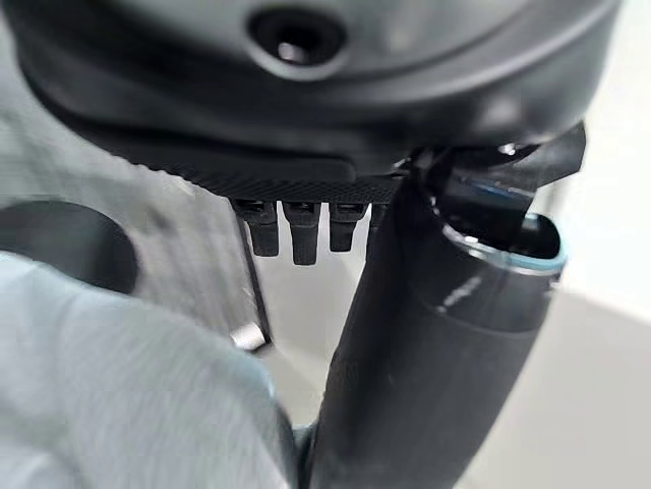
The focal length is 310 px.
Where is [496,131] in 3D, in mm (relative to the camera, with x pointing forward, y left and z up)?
(55, -28, 22)

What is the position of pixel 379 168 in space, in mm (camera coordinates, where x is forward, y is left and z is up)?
(65, -8, 18)

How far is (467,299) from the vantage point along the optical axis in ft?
0.198

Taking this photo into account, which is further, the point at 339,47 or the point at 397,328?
the point at 397,328

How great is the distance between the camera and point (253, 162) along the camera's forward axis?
62 millimetres

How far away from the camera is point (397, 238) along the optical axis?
6.7 centimetres

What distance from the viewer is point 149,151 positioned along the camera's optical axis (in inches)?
2.40

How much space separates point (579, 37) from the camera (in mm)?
45

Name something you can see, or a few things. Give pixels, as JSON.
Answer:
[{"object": "cloth", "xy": [122, 387]}]

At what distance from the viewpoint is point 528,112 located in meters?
0.052

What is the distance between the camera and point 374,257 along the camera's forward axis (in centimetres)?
7.3

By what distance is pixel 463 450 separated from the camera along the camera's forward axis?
0.257ft

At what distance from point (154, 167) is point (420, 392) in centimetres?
7.7

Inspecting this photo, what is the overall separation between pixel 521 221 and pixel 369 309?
1.47 inches

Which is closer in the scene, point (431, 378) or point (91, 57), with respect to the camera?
point (91, 57)

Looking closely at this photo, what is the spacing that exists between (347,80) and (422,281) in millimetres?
39

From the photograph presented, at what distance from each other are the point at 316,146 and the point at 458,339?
4.8 cm

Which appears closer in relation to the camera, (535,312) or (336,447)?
(535,312)
